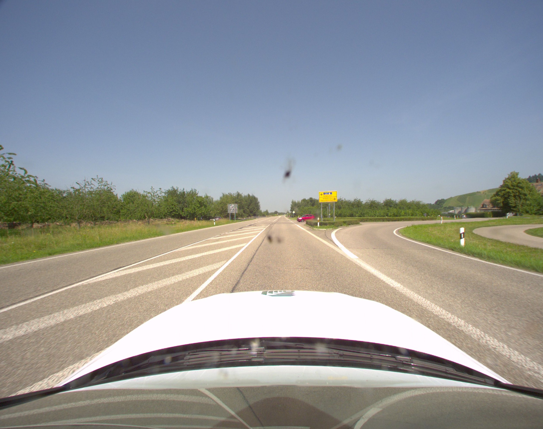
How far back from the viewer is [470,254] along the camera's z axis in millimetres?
7347

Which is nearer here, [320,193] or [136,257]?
[136,257]

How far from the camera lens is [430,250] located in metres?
8.27

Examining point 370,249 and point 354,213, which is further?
point 354,213

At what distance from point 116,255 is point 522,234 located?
2637cm

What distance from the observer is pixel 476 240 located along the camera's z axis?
12.5m

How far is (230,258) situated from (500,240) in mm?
16805

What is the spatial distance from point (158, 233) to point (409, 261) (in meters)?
16.9

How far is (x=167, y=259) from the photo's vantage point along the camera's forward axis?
7.24 m

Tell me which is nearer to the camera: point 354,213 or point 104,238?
point 104,238

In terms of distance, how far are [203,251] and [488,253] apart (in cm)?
1043

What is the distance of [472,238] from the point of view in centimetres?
1321

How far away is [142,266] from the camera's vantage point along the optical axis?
6226mm

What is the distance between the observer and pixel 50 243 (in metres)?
10.9

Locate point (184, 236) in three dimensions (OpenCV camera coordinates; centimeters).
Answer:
(-690, 174, 1544)

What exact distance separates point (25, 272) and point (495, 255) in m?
14.3

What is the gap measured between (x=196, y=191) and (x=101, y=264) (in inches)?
2010

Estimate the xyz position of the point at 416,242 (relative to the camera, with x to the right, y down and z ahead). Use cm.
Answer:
(746, 150, 1070)

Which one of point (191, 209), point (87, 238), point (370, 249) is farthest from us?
point (191, 209)

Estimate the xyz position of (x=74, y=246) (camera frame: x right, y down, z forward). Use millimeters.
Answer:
(-11061, 1779, 11179)

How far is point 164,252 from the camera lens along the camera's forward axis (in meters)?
8.80

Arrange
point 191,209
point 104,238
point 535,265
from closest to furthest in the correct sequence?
1. point 535,265
2. point 104,238
3. point 191,209

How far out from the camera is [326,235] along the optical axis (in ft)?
46.6
